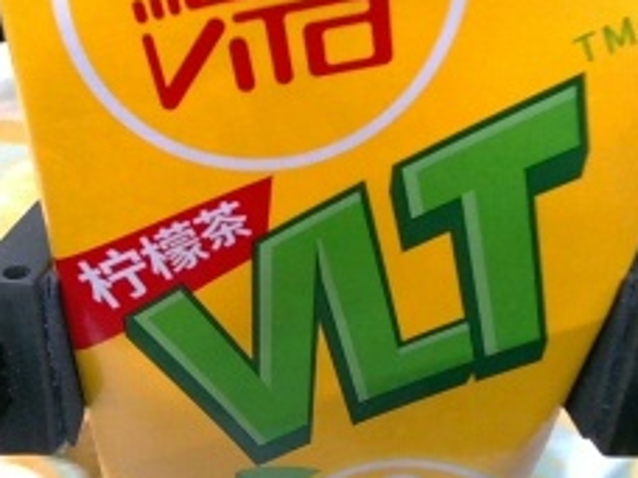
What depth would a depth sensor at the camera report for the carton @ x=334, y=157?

67 millimeters from the camera.

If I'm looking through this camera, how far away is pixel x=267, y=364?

80 millimeters from the camera.

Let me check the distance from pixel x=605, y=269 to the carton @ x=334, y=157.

Roughly 36 millimeters in a straight line.

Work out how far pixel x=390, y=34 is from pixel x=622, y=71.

25 millimeters

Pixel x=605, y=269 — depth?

Looks like 76 millimeters.

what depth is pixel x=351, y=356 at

Estimated at 80 millimeters.

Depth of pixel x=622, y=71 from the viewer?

Close to 65 millimeters.

